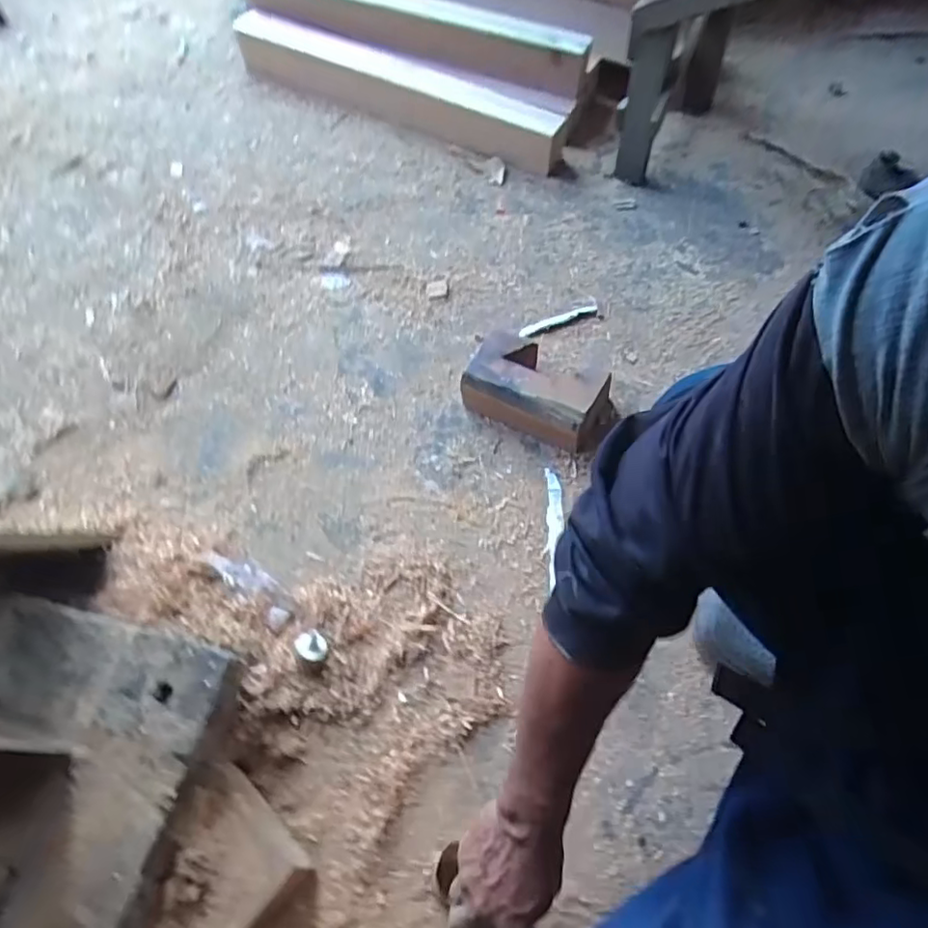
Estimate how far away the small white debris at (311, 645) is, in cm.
66.6
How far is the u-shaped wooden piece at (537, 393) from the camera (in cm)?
82.3
